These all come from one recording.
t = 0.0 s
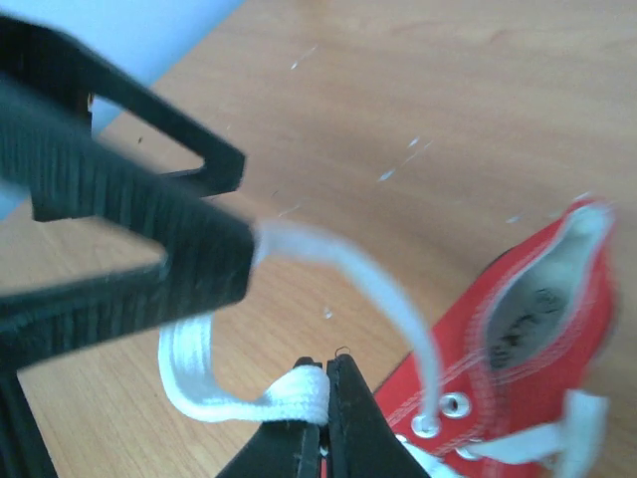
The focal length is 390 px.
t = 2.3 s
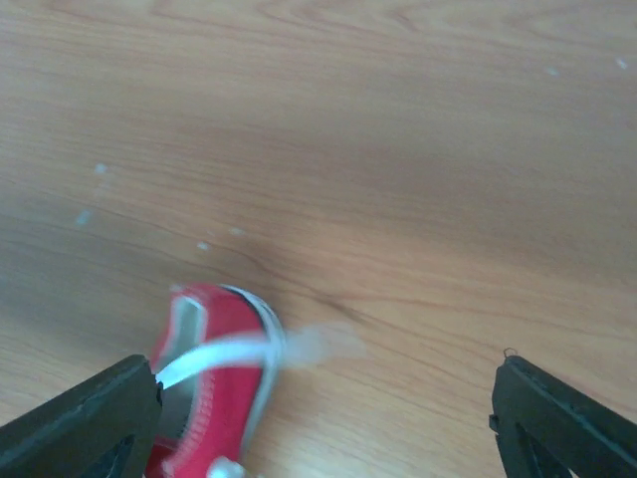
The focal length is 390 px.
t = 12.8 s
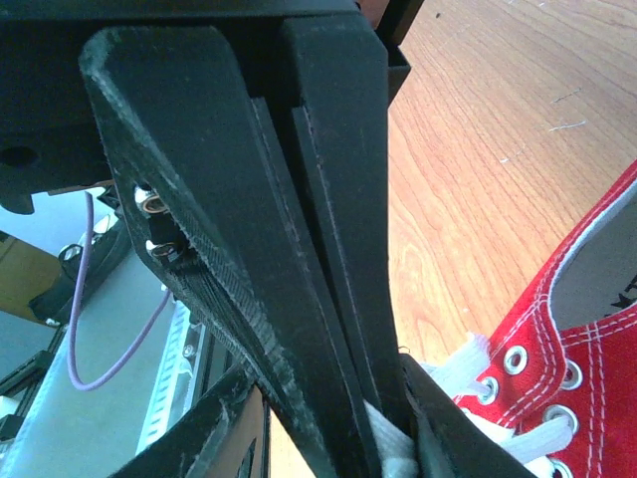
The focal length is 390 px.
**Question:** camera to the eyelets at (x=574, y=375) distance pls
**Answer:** around 0.126 m

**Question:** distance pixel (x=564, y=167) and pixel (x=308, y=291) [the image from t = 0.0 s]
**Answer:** around 0.196 m

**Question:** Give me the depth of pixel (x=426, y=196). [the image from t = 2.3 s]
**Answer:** around 0.227 m

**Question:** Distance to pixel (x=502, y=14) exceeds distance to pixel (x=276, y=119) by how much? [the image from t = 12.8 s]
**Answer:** around 0.296 m

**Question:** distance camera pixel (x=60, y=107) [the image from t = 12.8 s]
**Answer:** around 0.060 m

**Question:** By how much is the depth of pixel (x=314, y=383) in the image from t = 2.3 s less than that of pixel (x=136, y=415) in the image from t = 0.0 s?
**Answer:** 0.056 m

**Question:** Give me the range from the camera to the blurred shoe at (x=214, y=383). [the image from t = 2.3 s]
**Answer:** around 0.173 m

